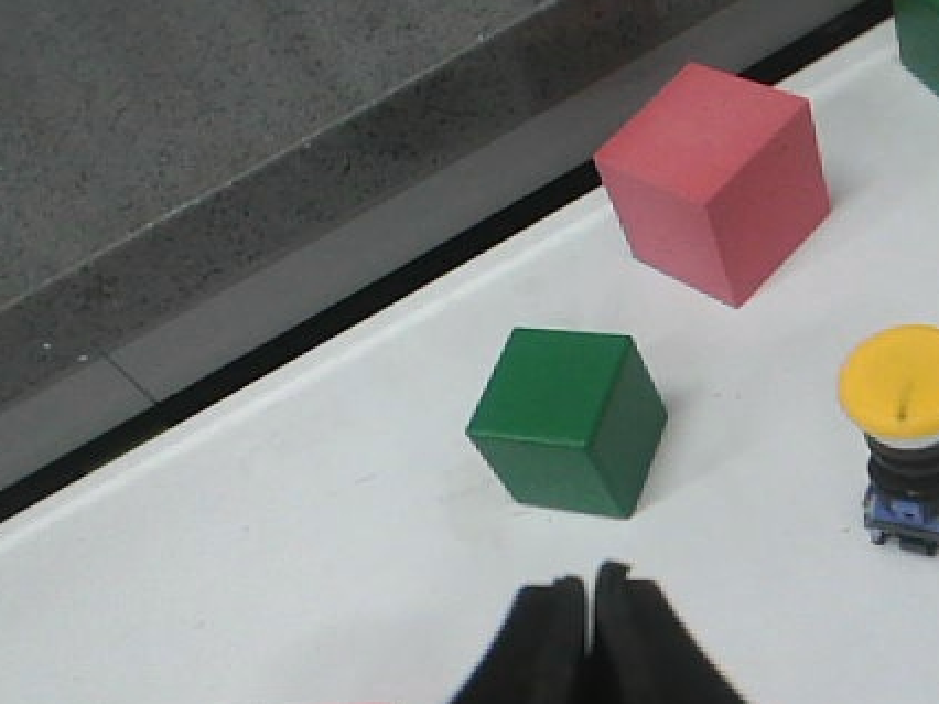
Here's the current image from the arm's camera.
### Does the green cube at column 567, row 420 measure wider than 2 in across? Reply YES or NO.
YES

